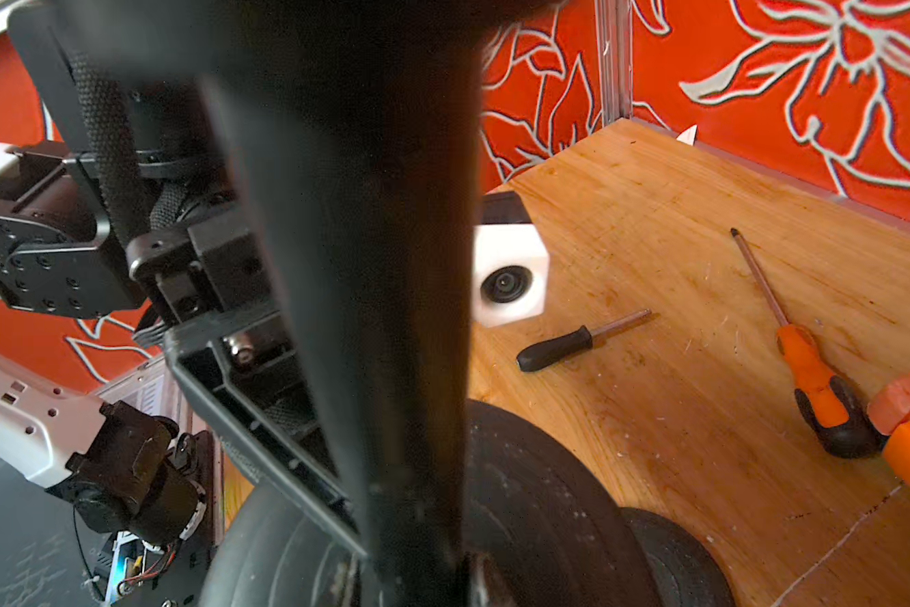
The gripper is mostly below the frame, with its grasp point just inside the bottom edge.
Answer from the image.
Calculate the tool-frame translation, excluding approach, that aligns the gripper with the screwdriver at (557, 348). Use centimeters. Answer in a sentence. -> It's 14.2 cm right and 14.5 cm down in the gripper's frame.
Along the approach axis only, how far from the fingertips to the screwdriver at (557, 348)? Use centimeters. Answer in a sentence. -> The along-axis distance from the fingertips to the screwdriver at (557, 348) works out to 34.0 cm.
